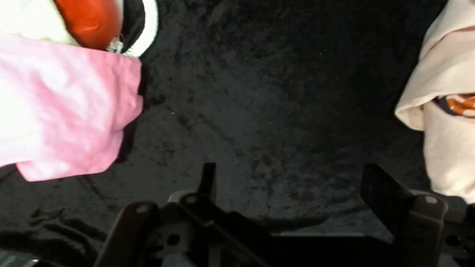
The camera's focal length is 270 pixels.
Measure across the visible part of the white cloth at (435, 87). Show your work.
Real span ≈ 17.5 cm
Edge pixels: (435, 20), (435, 191)
Span in pixels = 191 - 20 = 171 px
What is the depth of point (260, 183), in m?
0.352
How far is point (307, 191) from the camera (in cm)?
34.4
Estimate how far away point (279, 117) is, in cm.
32.7
